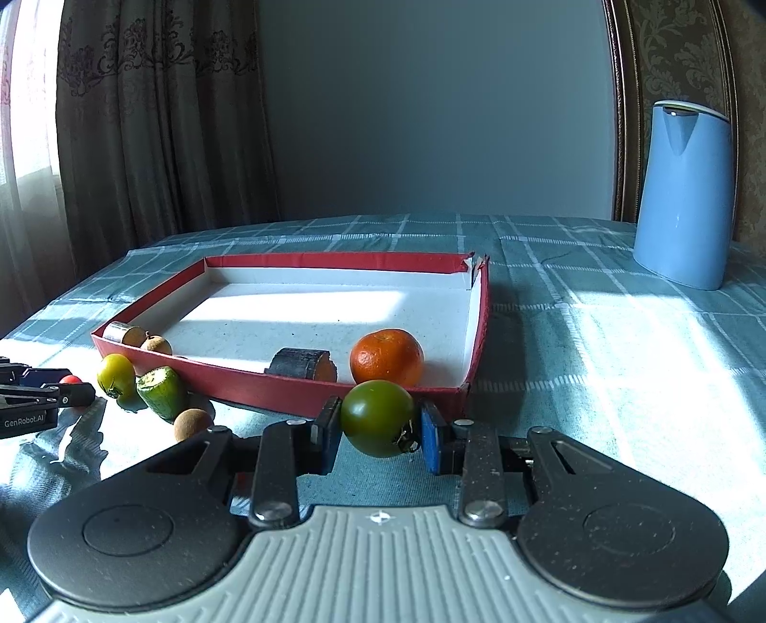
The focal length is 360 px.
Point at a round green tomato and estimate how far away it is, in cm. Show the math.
Pixel: (376, 409)
Edge pixels: (362, 452), (389, 381)
Span in pixels = sqrt((389 - 362)**2 + (452 - 381)**2) = 76 px
Actual span ~ 2.7 cm
Distance from the camera = focal length * actual span / span in pixels = 360 * 2.7 / 76 = 12.8 cm
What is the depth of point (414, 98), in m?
0.978
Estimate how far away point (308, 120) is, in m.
1.152
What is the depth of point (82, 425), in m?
0.190
